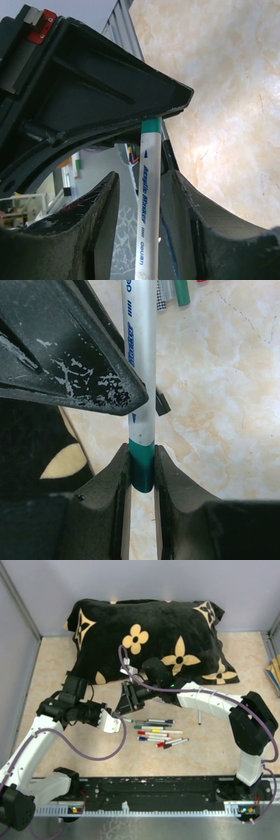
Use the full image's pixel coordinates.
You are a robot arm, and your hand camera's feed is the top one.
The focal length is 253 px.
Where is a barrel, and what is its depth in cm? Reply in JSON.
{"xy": [148, 199], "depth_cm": 13.4}
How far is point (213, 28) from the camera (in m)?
0.335
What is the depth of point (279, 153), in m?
0.260
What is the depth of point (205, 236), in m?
0.063
